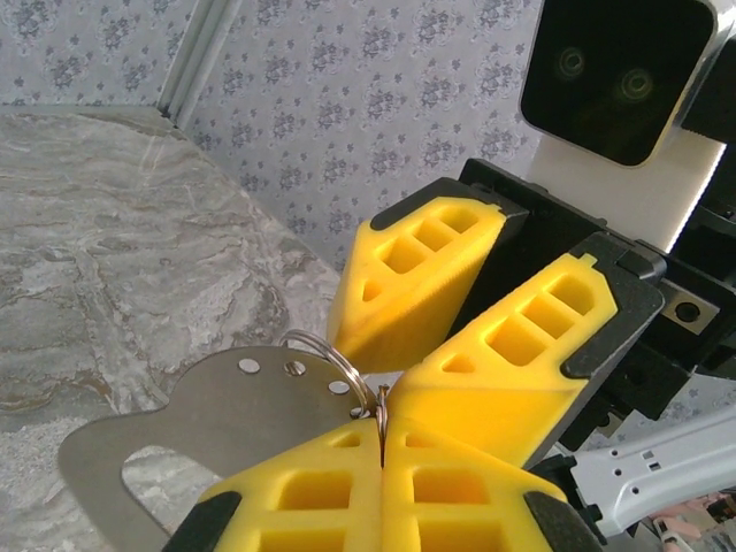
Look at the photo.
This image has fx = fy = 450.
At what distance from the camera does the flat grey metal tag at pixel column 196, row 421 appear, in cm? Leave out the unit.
10.1
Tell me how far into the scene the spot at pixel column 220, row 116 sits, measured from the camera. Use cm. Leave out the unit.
79.3
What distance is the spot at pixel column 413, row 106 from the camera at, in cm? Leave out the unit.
67.7
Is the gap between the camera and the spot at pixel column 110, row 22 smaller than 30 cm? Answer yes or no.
No.
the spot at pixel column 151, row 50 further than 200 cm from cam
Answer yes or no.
No.
